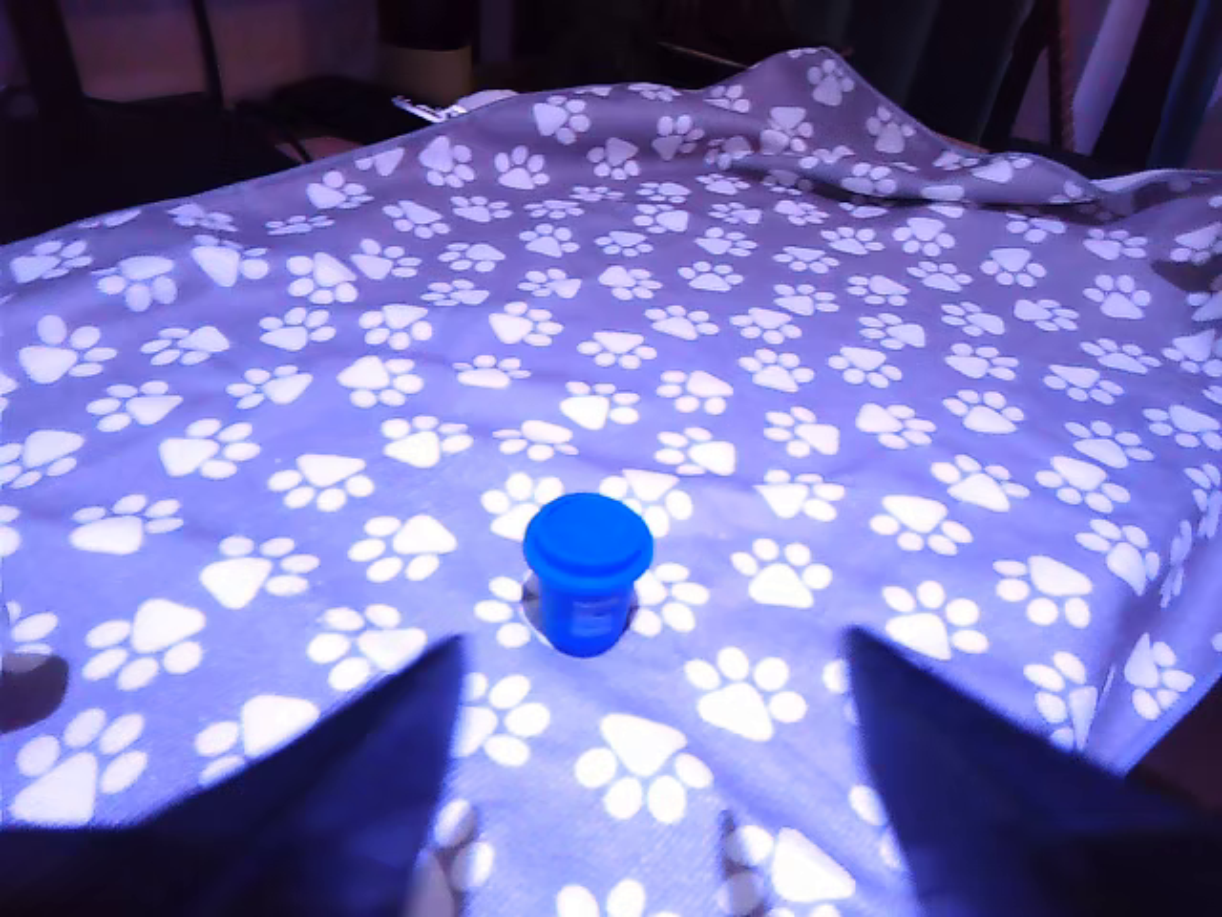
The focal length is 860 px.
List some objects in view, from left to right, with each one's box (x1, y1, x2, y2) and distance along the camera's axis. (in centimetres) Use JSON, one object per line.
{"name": "paw print blanket", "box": [0, 50, 1222, 917], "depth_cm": 31.6}
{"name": "blue plastic container", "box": [523, 493, 653, 657], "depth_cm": 23.2}

